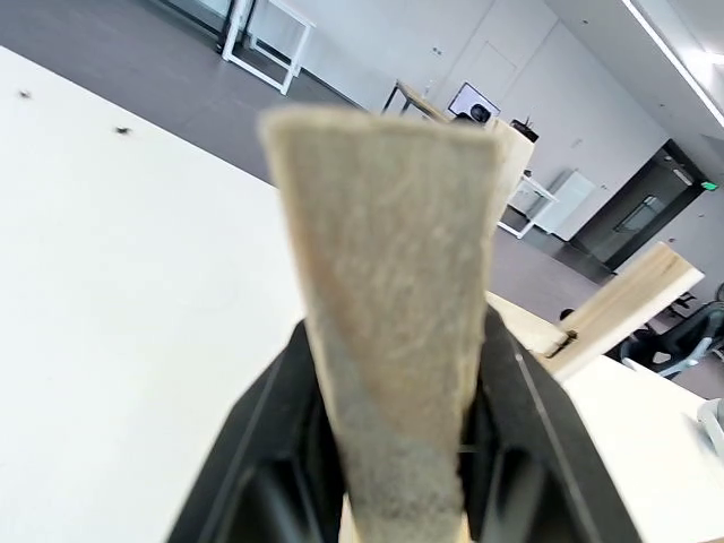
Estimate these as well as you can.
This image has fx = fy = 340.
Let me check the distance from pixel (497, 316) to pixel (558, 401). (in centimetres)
2.0 centimetres
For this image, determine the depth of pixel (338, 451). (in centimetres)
Depth: 6.1 centimetres.
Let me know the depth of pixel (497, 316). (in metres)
It's roughly 0.071 metres from the lens.
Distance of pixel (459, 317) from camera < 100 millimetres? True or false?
true
